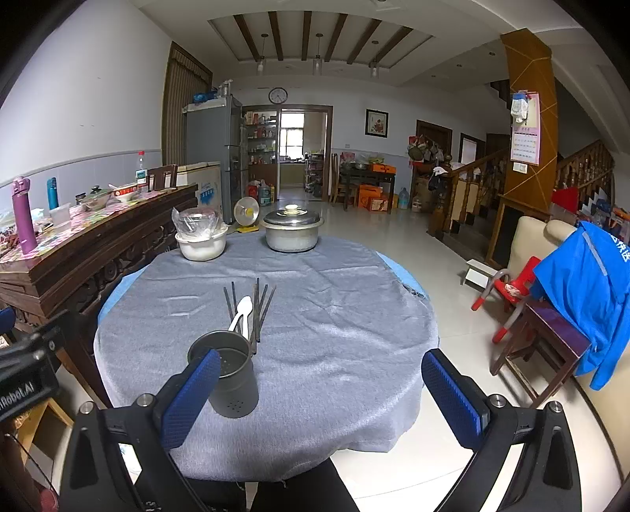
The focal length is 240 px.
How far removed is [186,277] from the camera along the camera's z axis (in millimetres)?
613

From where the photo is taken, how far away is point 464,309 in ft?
5.14

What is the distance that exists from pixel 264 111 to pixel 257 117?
6.95 inches

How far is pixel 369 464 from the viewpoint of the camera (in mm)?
643

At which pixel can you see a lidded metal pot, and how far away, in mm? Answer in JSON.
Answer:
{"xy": [292, 231], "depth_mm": 744}

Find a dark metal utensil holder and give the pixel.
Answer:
(225, 378)

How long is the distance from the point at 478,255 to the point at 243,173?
11.658ft

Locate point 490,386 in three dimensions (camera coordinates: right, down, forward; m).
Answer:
(0.893, 0.567, 0.935)

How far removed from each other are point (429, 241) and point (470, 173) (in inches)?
47.90

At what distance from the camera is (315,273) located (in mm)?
663

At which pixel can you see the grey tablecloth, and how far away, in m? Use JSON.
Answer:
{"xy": [339, 315], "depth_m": 0.506}

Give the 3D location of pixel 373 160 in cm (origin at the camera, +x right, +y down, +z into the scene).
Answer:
(106.9, -233.5, 433.2)

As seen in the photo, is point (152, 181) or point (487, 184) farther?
point (487, 184)

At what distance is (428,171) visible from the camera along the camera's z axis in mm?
4547

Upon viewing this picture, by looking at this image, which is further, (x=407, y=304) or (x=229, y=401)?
(x=407, y=304)

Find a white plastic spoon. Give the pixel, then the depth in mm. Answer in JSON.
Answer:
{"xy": [241, 310], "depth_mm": 489}

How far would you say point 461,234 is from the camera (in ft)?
9.15

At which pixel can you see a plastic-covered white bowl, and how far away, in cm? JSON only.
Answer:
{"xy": [201, 245], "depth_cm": 67.1}

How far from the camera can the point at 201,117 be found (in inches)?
92.80

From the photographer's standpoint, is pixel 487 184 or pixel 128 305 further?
pixel 487 184

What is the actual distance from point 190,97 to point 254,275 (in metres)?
3.42

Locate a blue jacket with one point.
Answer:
(582,299)

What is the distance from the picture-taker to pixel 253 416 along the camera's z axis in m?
0.29
